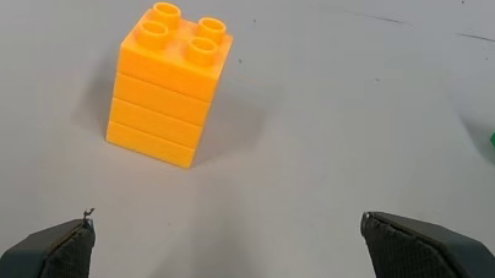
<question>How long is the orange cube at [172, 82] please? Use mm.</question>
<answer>49</answer>
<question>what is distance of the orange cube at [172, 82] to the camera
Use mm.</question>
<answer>153</answer>
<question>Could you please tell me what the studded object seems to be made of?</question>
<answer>Smooth, hard plastic</answer>
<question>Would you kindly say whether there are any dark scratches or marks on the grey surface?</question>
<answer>Yes, there are a few dark scratches and specks on it.</answer>
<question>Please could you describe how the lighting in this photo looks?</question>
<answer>Fairly even, with soft shadows</answer>
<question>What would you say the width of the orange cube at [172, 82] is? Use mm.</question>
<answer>33</answer>
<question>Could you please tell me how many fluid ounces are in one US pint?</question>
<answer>There are 16 US fluid ounces in one US pint.</answer>
